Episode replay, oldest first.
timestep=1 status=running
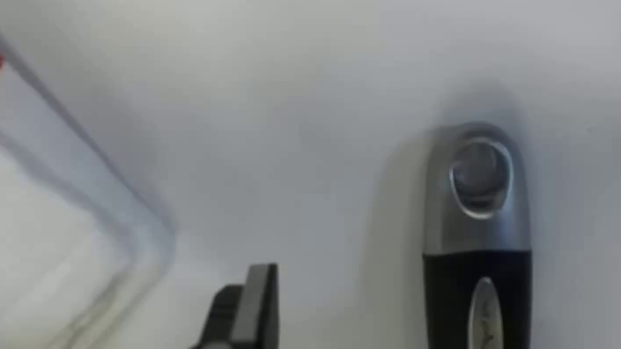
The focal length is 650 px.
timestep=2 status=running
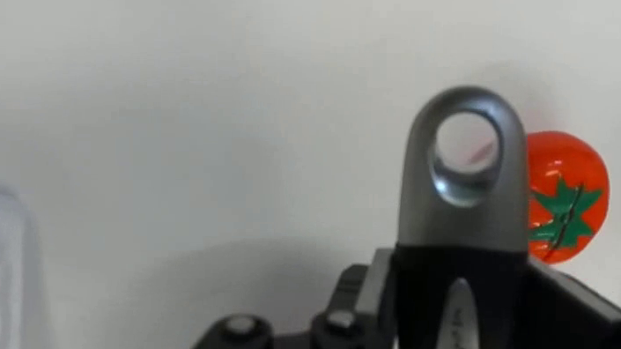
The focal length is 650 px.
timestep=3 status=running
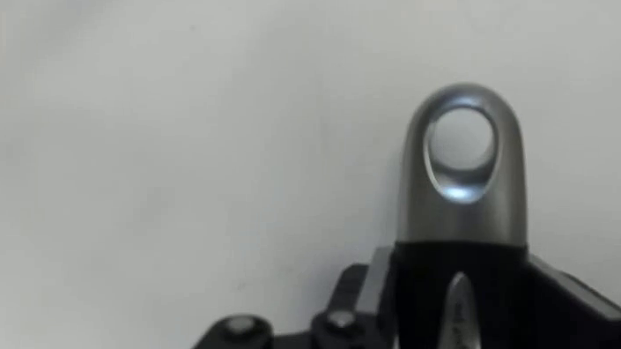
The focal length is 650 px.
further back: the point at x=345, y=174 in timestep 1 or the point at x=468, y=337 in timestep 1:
the point at x=345, y=174 in timestep 1
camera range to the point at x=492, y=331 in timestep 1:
164 millimeters
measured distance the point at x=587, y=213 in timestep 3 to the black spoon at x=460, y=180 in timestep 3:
60 millimeters
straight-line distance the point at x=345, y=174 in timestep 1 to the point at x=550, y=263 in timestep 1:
68 millimeters
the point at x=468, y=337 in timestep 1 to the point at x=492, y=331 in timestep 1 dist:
6 millimeters
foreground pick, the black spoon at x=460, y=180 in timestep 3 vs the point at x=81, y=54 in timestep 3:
the black spoon at x=460, y=180 in timestep 3
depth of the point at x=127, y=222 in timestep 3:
189 millimeters
